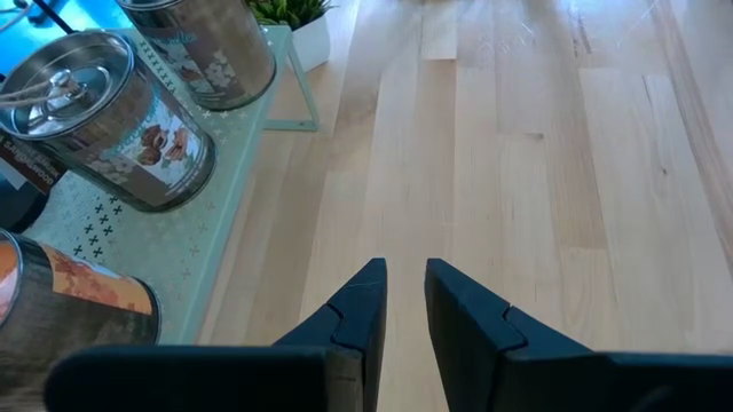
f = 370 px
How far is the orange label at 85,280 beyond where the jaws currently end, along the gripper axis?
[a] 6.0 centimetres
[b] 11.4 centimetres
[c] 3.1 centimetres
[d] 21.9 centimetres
[a]
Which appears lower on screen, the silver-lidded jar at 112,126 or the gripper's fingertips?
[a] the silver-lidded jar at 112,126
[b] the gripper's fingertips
[b]
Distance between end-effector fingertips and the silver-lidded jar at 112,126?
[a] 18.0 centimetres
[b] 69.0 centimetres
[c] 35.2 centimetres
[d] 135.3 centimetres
[a]
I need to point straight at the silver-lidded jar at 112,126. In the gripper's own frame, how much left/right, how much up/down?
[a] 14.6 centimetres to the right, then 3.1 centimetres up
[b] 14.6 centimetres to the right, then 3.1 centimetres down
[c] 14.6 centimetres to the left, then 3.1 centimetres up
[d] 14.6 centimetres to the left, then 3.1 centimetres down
[c]
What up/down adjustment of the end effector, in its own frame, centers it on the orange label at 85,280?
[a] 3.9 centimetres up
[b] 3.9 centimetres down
[b]
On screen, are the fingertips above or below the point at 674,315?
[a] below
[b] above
[b]
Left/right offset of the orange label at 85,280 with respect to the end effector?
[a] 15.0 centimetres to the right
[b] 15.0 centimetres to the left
[b]
